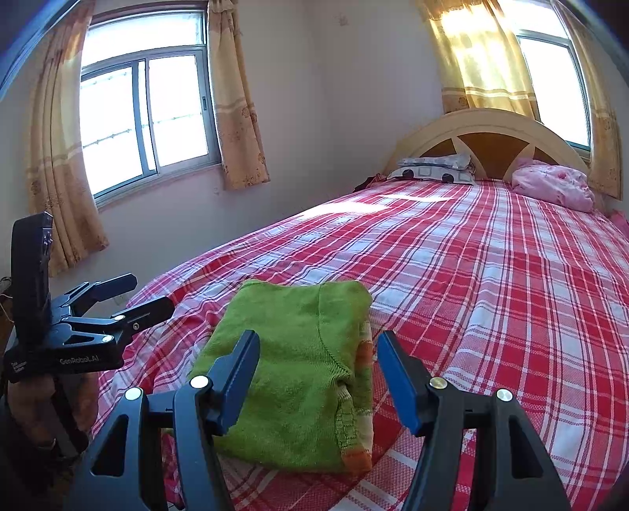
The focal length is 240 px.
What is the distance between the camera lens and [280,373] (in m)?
0.233

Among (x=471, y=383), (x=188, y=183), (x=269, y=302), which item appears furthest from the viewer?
(x=188, y=183)

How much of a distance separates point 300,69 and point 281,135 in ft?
2.427

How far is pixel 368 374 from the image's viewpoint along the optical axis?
219 mm

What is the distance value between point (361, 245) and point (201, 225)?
121.6 cm

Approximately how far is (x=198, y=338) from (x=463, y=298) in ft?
1.424

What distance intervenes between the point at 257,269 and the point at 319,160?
1733 mm

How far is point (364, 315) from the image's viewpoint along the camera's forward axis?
0.288 metres

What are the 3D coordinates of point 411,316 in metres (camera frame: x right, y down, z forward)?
(0.140, 0.066, 0.335)

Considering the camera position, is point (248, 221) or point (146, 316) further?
point (248, 221)

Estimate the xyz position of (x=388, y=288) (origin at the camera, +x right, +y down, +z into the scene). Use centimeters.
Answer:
(12.5, 3.0, 40.6)

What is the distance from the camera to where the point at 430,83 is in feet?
4.232

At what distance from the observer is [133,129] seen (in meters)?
0.966

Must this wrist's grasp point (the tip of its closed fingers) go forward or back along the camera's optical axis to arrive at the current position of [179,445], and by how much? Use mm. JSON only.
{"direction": "back", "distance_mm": 83}

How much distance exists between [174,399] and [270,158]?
71.73 inches

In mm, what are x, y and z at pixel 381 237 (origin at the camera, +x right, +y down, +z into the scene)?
(167, -87, 603)

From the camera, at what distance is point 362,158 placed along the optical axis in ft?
6.629

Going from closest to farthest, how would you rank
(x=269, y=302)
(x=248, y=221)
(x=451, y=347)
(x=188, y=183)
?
(x=451, y=347)
(x=269, y=302)
(x=188, y=183)
(x=248, y=221)

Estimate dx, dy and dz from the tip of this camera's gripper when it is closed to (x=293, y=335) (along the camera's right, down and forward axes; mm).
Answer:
(-28, 38, 149)

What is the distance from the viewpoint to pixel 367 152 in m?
1.962

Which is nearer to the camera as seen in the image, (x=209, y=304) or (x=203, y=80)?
(x=209, y=304)

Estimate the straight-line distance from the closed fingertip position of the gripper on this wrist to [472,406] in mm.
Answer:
86

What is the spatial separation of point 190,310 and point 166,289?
0.171 m

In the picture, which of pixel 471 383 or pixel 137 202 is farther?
pixel 137 202

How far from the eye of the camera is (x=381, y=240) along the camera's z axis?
1.932ft

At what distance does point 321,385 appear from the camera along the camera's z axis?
204mm

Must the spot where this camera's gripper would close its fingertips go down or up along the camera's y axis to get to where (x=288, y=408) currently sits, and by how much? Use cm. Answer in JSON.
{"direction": "down", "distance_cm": 9.1}
